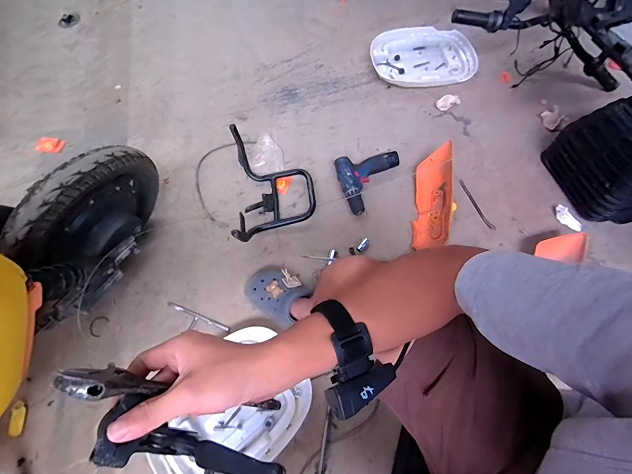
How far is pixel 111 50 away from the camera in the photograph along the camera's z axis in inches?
47.94

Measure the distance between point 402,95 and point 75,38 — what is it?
1.268 metres

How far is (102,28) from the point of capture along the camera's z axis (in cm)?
127.6

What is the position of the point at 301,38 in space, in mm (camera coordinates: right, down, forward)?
(-52, -743, 1207)

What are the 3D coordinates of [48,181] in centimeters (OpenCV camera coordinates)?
(-45.6, -9.4, 55.1)

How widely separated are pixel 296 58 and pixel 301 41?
0.089 metres

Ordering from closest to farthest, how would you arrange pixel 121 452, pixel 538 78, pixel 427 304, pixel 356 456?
1. pixel 121 452
2. pixel 427 304
3. pixel 356 456
4. pixel 538 78

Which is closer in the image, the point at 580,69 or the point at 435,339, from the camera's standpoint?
the point at 435,339

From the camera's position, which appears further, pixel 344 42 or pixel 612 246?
pixel 344 42

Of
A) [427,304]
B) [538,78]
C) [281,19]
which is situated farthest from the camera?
[281,19]

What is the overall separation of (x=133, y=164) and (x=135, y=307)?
1.242 ft

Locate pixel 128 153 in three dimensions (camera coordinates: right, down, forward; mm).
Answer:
(-388, -173, 668)

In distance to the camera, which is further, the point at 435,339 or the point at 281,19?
the point at 281,19

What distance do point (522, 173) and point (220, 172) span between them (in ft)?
3.018

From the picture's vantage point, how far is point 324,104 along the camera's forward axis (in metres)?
1.098

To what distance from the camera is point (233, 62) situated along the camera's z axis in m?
1.187

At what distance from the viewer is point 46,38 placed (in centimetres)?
125.7

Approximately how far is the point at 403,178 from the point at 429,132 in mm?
211

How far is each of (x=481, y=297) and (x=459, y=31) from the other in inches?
50.91

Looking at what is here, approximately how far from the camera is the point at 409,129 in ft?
3.404

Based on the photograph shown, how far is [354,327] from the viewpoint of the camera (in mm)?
304

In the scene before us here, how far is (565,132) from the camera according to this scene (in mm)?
892

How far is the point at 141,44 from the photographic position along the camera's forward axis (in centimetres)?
123.3
